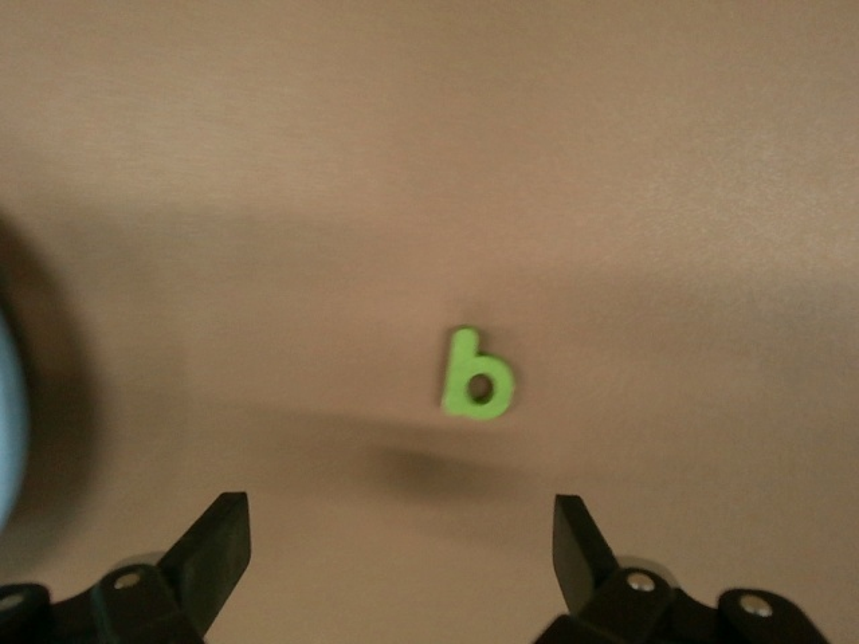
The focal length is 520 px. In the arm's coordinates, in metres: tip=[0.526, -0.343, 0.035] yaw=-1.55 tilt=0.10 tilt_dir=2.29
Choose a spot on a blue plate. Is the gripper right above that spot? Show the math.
Blue plate: pixel (14, 392)
Going straight down, the gripper lands at: (415, 470)
Gap right in the picture: about -0.138 m
Gap up in the picture: about 0.040 m
Picture right, in the arm's axes = (cos(yaw), sin(yaw)) = (cos(-1.55), sin(-1.55)) = (0.021, -1.000)
Picture up, in the arm's axes = (-sin(yaw), cos(yaw)) = (1.000, 0.021)
Move = gap right * picture right + gap up * picture up = -0.138 * (0.021, -1.000) + 0.040 * (1.000, 0.021) = (0.037, 0.139) m
Target = tip + move = (0.526, -0.343) + (0.037, 0.139) = (0.563, -0.204) m
Length of the move = sqrt(0.037^2 + 0.139^2) = 0.144 m
Lined up (within 0.02 m)? 0.144 >= 0.02, so no
